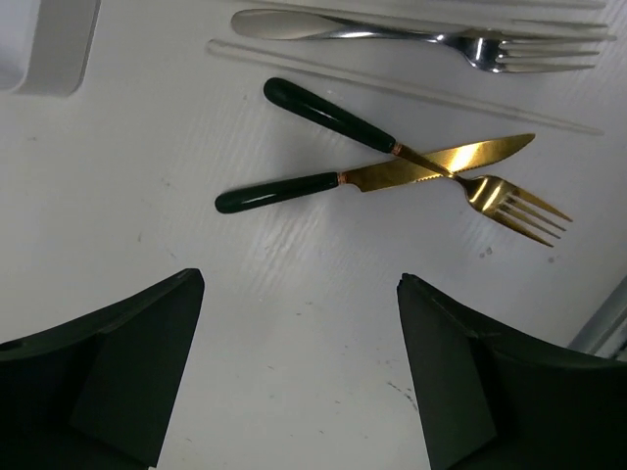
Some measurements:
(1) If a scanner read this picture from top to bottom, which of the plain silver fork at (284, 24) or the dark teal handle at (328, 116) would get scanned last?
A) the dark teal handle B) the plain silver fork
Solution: A
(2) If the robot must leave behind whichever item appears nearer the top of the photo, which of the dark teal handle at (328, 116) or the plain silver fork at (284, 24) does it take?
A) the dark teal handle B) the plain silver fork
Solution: A
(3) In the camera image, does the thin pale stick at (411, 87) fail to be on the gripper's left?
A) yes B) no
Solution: A
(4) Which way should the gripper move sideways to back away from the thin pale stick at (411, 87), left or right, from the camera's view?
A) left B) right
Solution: A
